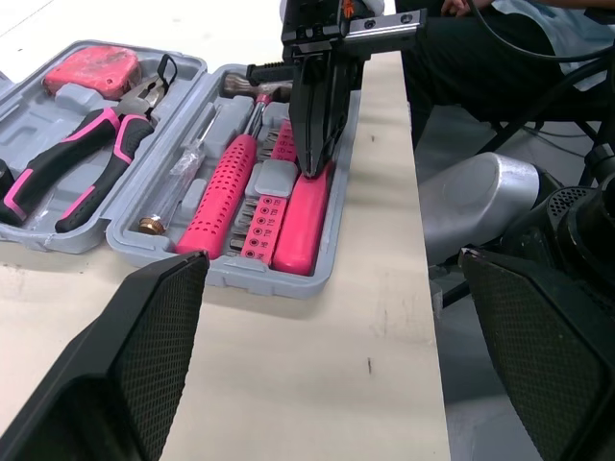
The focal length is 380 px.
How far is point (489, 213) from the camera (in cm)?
34.1
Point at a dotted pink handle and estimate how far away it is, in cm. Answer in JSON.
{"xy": [206, 232], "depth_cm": 20.0}
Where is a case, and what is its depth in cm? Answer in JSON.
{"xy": [36, 119], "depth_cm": 26.3}
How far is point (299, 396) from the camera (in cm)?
17.2
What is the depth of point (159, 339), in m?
0.07
